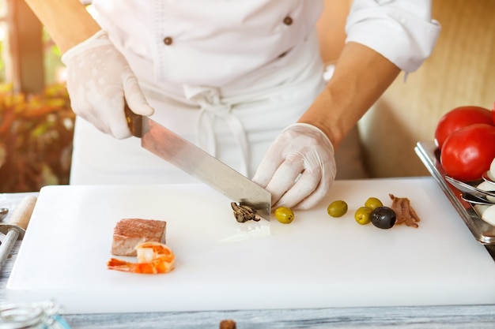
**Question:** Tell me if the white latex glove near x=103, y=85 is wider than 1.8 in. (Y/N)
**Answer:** Y

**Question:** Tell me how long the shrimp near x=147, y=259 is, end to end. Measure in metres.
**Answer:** 0.076 m

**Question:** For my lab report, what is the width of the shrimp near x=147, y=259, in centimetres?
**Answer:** 3.5 cm

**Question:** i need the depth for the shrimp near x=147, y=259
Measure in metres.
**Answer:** 1.111 m

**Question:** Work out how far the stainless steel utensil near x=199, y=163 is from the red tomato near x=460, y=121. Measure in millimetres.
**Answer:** 343 mm

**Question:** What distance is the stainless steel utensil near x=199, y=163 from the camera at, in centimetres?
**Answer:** 126.7 cm

